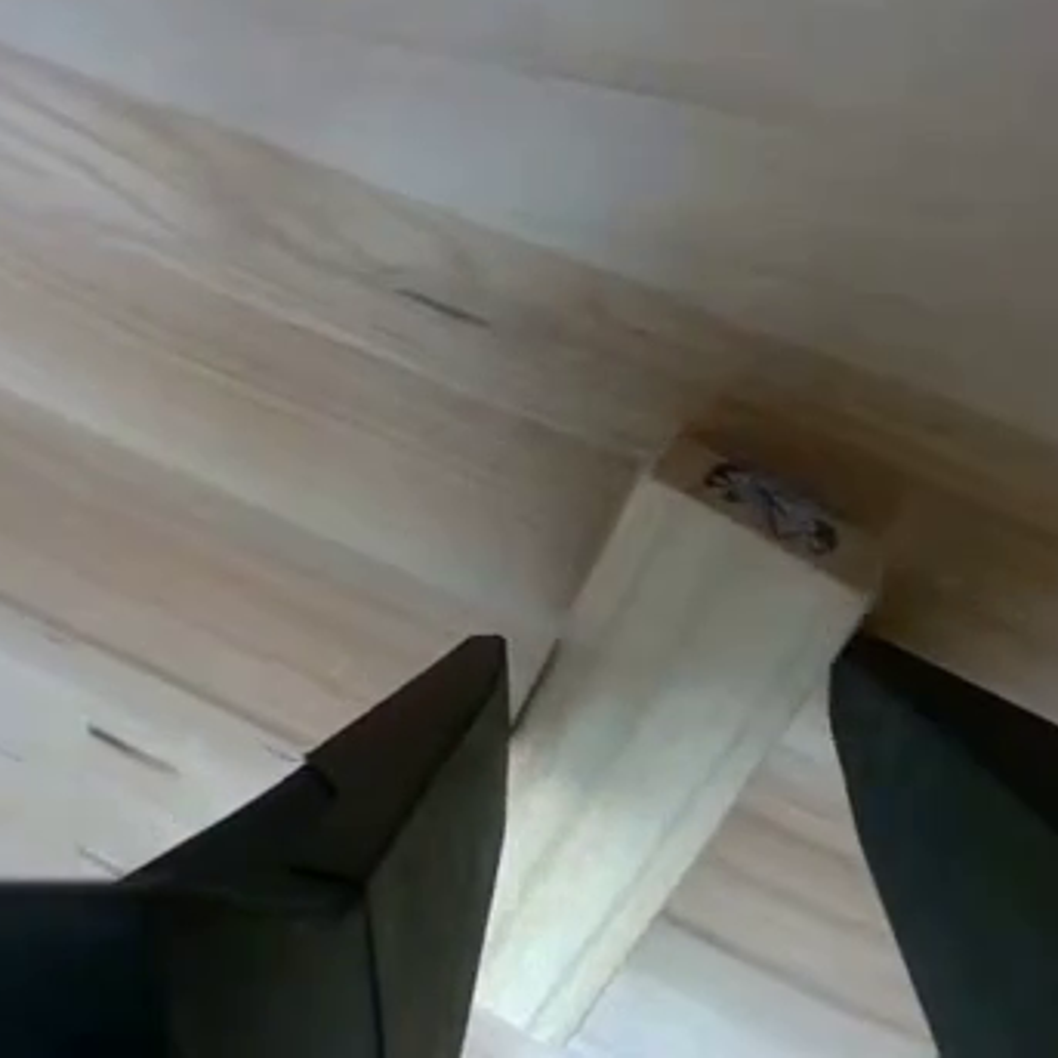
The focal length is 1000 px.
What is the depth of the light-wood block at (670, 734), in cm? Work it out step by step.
Physical size ≈ 2.3 cm
Opposite edges: (551, 672), (750, 777)
Size in pixels = √((750 − 551)² + (777 − 672)²) = 225 px
Depth = focal length × physical size ÷ size in pixels = 1000 × 2.3 ÷ 225 = 10.2 cm
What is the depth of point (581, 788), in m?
0.106
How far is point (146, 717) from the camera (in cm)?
14.7
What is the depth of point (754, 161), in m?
0.093
